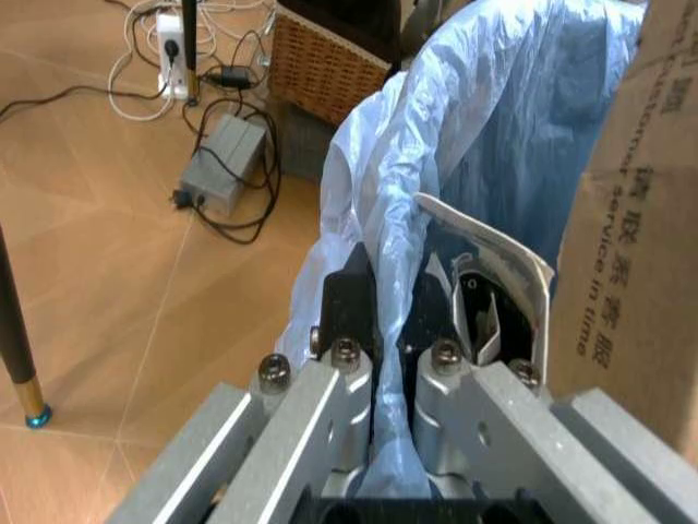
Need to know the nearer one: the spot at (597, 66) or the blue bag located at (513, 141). spot at (597, 66)
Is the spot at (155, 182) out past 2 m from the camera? No
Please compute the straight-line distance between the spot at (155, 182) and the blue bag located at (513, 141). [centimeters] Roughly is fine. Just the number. 92
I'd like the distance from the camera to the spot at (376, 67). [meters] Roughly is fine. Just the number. 0.87
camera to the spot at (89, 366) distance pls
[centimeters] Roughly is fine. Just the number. 64
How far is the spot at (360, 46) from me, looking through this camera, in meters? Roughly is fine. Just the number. 0.84
